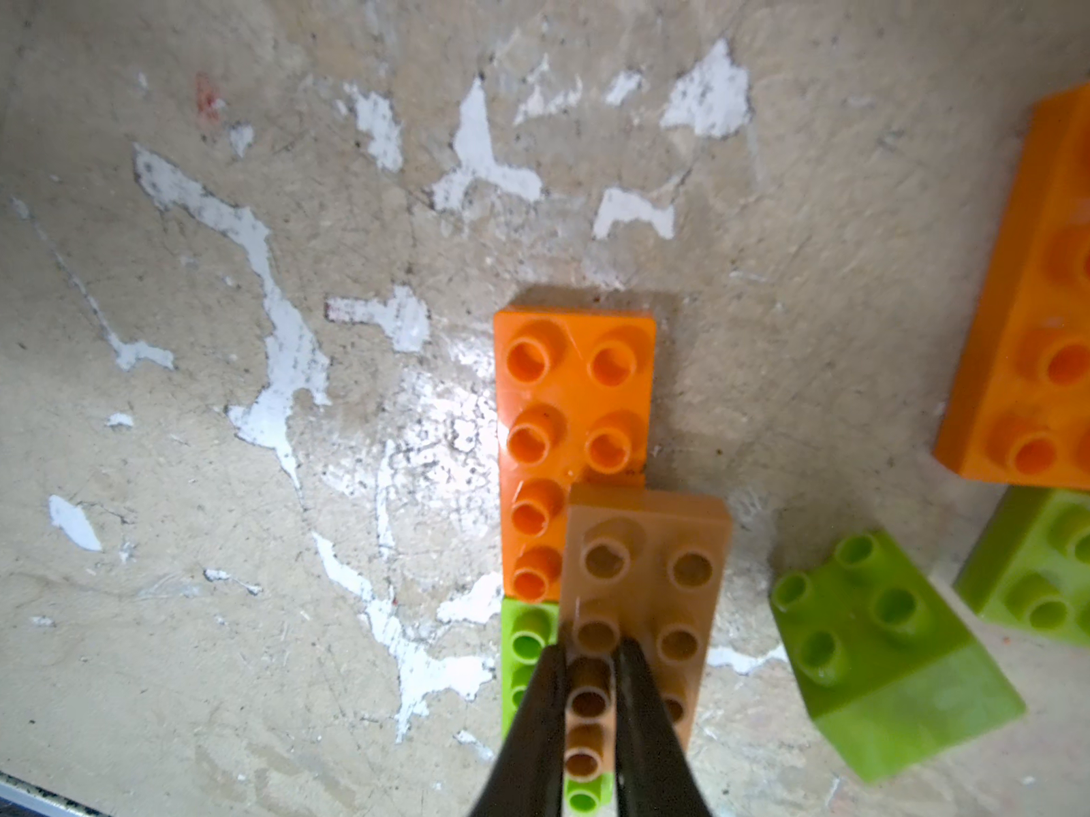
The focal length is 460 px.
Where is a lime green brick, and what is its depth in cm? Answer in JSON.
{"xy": [525, 637], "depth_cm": 11.3}
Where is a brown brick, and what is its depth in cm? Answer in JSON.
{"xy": [674, 537], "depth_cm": 8.8}
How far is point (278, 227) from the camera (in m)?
0.097
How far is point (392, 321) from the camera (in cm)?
10.2
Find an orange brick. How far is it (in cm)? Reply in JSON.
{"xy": [573, 382], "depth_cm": 9.2}
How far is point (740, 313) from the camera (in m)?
0.094
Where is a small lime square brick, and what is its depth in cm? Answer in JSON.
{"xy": [870, 637], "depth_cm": 8.7}
